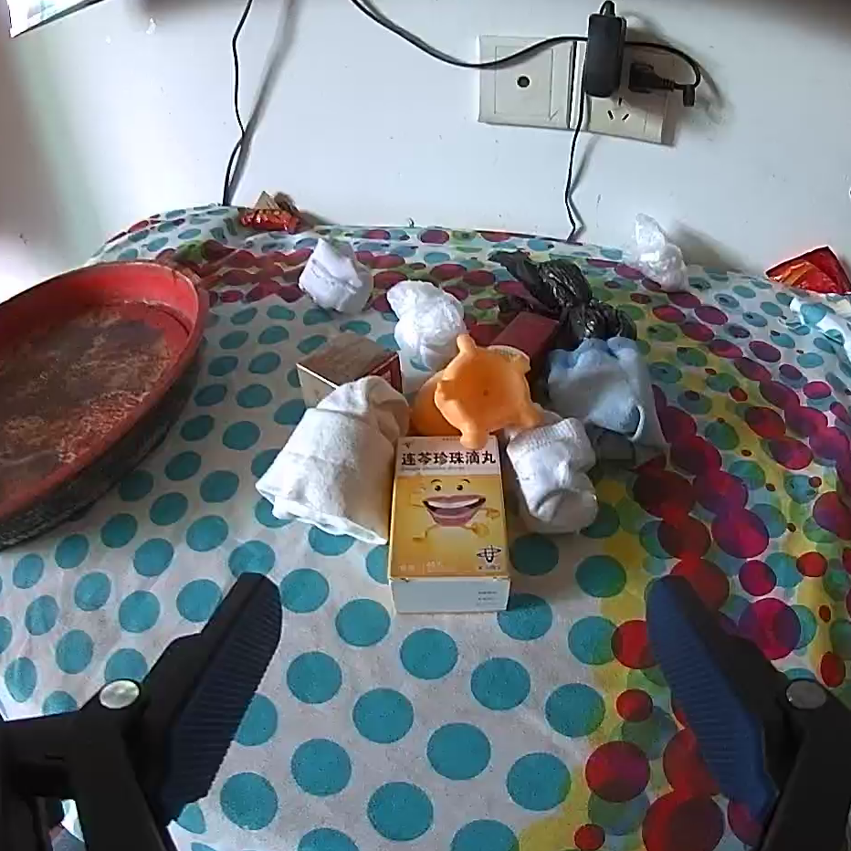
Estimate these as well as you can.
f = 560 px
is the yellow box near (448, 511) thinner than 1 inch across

no

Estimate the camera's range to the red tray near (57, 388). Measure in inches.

14.4

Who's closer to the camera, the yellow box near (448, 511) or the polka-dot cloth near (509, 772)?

polka-dot cloth

